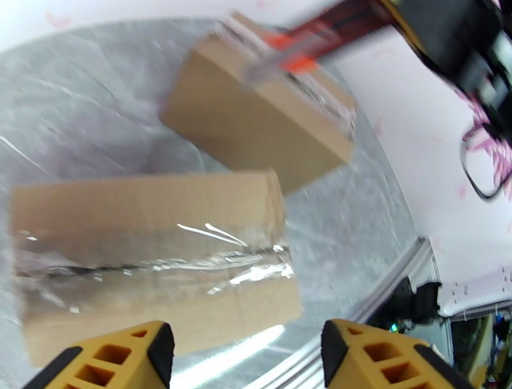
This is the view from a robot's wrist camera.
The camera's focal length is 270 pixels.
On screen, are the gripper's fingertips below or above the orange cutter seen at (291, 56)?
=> In the frame, the gripper's fingertips are below the orange cutter seen at (291, 56).
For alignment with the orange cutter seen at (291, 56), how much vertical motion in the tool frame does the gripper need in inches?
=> Relative to where the jaws point in the wrist view, the orange cutter seen at (291, 56) is 3.8 inches up.
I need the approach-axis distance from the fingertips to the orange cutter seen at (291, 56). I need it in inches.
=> Counting only the direction the gripper points, the orange cutter seen at (291, 56) is ahead of the jaw tips by 4.5 inches.
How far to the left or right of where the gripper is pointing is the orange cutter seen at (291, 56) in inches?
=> The TCP must translate sideways to align with the orange cutter seen at (291, 56), by 1.0 inches to the right.
